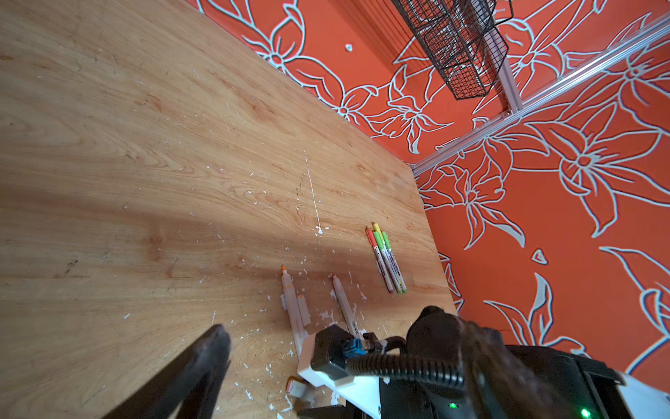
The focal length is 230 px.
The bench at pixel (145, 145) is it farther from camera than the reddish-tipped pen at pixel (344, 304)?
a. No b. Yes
a
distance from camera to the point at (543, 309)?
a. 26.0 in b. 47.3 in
a
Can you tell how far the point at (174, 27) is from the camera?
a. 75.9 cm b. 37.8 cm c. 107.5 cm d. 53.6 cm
b
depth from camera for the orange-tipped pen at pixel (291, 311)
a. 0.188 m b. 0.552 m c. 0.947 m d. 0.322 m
d
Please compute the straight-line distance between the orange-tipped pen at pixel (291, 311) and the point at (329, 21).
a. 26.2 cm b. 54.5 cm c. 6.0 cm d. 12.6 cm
b
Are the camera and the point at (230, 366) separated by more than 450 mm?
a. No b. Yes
a
